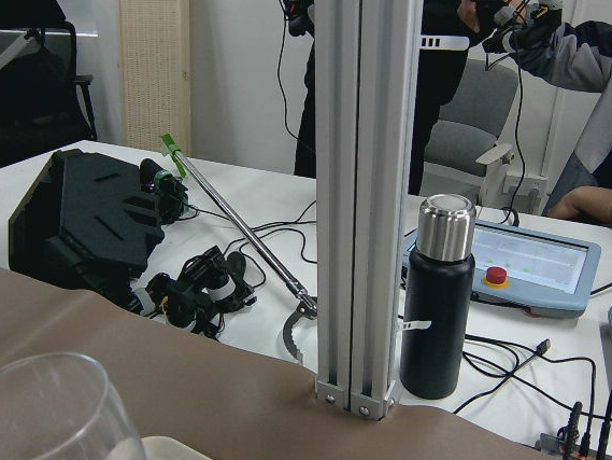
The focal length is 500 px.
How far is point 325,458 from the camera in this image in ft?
1.324

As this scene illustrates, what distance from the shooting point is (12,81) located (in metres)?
2.693

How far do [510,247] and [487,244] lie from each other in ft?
0.121

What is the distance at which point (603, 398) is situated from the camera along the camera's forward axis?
58.1cm

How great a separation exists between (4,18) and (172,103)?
1016mm

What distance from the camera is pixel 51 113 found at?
2.823m

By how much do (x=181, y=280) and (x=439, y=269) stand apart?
0.322m

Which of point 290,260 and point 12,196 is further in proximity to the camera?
point 12,196

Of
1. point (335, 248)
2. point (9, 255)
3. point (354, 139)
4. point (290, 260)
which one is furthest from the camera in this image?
point (290, 260)

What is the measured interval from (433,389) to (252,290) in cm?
30.5

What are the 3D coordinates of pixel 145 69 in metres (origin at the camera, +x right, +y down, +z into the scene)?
(-0.799, -0.801, 2.493)

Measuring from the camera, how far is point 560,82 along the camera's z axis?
1.257 m

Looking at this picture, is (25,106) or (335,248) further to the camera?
(25,106)

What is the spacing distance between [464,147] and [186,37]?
1438 millimetres

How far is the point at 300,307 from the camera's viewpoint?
733mm

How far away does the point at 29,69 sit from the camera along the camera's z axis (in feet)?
8.881

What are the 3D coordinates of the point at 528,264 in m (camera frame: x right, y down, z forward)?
(0.357, 0.055, 0.791)

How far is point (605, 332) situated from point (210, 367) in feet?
1.795

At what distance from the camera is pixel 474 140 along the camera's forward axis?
1.964m

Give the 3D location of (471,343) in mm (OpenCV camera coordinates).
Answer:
(227, 155, 678)

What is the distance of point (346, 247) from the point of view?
371mm

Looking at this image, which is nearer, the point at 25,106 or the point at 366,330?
the point at 366,330

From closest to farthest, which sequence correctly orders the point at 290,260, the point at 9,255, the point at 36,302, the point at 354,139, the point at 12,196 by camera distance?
1. the point at 354,139
2. the point at 36,302
3. the point at 9,255
4. the point at 290,260
5. the point at 12,196
